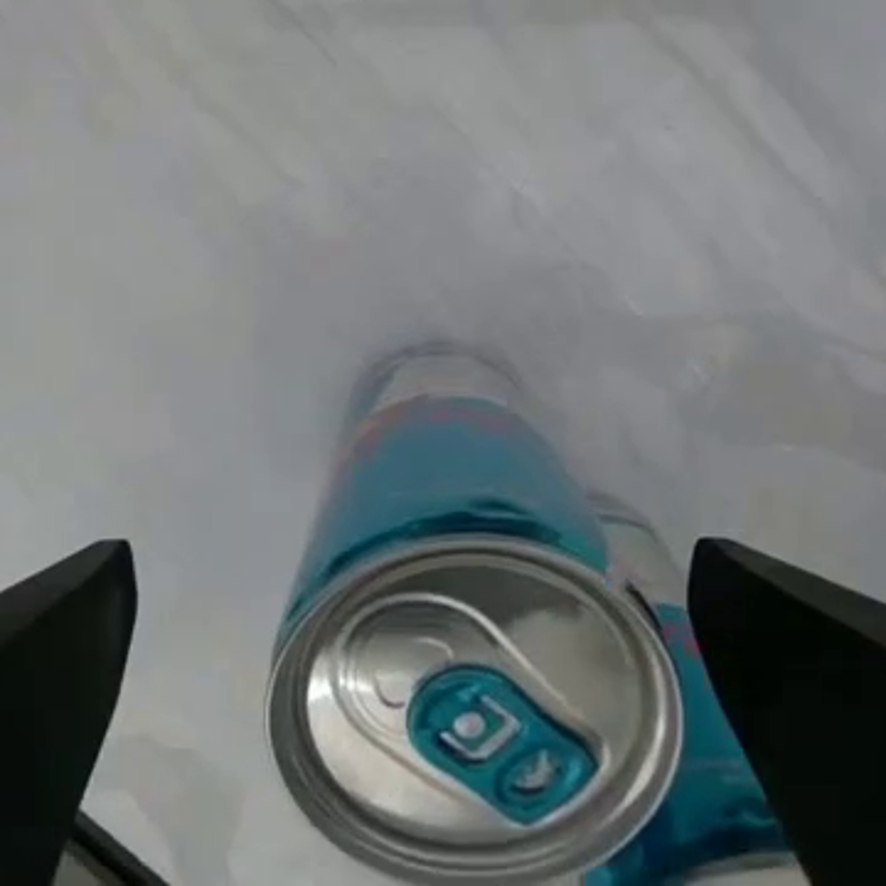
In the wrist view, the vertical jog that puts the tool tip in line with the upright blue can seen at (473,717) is 0.012 m down.
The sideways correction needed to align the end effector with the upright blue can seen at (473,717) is 0.006 m to the right.
